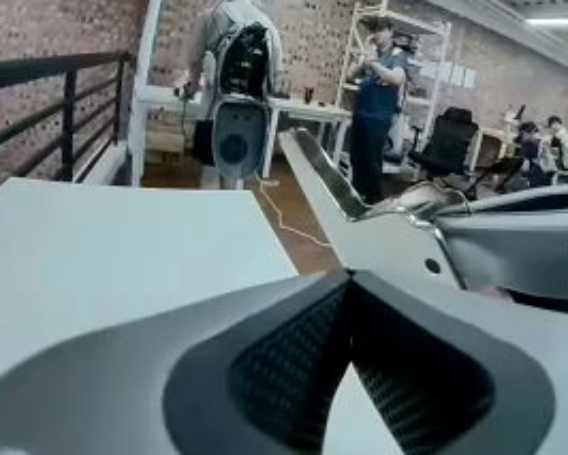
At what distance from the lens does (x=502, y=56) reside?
3.870 m

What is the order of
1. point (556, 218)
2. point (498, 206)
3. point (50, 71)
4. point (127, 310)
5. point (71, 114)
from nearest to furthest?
1. point (556, 218)
2. point (498, 206)
3. point (127, 310)
4. point (50, 71)
5. point (71, 114)

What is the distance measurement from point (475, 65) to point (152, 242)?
4.982 metres

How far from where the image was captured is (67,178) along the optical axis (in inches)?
64.18

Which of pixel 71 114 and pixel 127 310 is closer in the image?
pixel 127 310

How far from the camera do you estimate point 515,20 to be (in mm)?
3393

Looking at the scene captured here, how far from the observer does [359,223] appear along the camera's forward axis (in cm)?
16.8

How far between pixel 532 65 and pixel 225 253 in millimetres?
6293

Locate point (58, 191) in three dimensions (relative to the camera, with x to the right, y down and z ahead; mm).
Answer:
(-506, -49, 687)

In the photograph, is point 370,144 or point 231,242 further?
point 370,144

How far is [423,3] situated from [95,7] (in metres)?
3.784

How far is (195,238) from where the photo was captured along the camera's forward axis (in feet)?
2.128

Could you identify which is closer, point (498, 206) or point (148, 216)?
point (498, 206)

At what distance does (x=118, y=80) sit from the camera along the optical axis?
2.568 m

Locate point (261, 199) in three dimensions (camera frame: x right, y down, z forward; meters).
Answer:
(-0.185, -0.220, 2.686)

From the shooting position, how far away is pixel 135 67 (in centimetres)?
274.6

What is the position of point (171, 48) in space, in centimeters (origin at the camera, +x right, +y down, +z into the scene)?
(-114.5, -161.9, 273.9)

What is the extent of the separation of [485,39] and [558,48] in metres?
1.607

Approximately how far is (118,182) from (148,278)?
2380 millimetres

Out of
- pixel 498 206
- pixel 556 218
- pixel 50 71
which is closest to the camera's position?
pixel 556 218

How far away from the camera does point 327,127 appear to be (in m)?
3.573

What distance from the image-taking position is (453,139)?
9.850 feet

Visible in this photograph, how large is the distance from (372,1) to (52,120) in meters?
3.682
